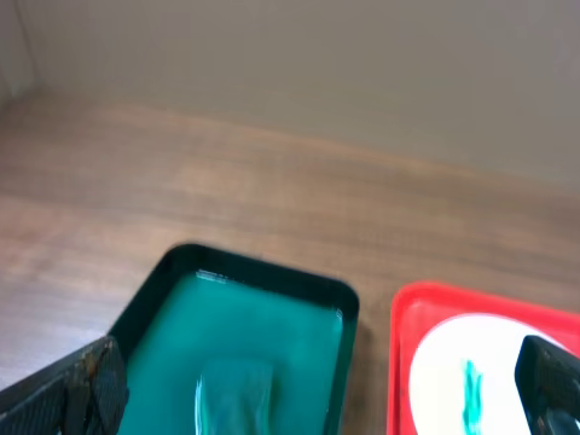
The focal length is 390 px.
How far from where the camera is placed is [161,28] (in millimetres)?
588

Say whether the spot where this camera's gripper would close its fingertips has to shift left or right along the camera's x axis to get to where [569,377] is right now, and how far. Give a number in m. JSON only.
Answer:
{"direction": "right", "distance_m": 0.046}

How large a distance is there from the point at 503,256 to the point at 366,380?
0.260 metres

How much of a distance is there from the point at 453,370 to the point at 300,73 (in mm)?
449

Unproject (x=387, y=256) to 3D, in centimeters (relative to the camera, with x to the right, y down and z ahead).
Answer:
(11.5, 4.6, 45.3)

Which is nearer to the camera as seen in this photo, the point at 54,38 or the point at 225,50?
the point at 225,50

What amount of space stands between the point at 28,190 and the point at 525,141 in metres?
0.683

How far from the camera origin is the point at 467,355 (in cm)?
35.1

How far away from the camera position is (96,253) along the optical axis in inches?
16.58

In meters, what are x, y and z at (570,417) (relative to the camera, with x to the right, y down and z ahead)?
(0.054, 0.039, 0.070)

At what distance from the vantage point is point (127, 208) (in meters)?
0.479

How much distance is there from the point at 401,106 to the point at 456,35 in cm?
12.1

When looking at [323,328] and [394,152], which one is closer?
[323,328]

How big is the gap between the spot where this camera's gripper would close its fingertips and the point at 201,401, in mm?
252

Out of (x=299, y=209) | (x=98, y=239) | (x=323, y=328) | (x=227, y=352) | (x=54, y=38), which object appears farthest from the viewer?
(x=54, y=38)

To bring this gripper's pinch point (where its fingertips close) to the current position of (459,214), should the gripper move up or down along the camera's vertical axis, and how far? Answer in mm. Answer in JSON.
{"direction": "up", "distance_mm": 38}

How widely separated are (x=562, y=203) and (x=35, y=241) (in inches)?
27.74

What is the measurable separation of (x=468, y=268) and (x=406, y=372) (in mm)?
173

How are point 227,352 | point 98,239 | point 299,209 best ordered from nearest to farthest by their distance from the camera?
point 227,352, point 98,239, point 299,209

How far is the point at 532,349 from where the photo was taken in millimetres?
83

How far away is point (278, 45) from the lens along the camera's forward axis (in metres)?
0.567

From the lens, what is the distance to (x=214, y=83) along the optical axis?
0.626 m

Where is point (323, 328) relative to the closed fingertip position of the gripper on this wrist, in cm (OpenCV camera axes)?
(2.5, 7.0, 27.3)

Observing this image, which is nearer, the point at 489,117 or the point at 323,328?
the point at 323,328

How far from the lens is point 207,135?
62.3 centimetres

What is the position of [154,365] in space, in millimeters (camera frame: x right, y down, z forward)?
(-111, 121, 331)

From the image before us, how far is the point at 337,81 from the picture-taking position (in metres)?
0.582
